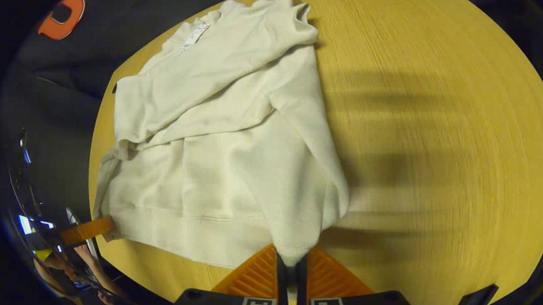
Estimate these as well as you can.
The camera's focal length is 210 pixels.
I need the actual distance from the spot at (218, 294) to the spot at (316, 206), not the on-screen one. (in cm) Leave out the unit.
9.5
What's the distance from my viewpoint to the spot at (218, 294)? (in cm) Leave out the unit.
6.9
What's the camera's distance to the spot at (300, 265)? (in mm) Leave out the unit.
108
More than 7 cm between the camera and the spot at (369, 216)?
Yes
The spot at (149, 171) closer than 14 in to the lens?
Yes
